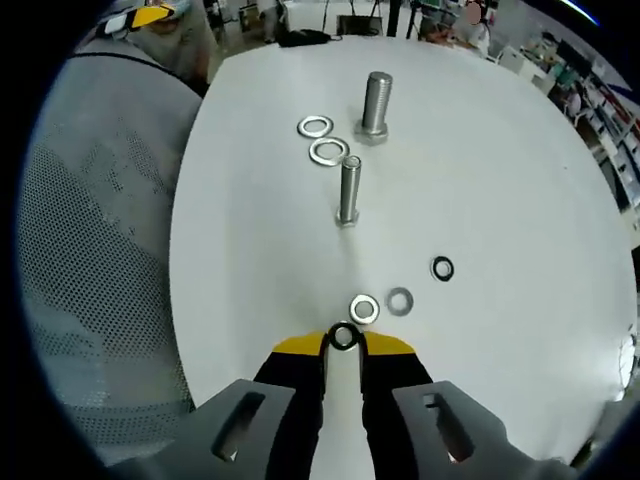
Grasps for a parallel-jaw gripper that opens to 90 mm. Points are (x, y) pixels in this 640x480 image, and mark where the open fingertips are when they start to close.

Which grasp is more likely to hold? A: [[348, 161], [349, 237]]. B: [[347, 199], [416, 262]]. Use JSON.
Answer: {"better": "A", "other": "finger_hits_object"}

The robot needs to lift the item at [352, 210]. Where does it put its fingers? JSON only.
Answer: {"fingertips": [[319, 170], [385, 222]]}

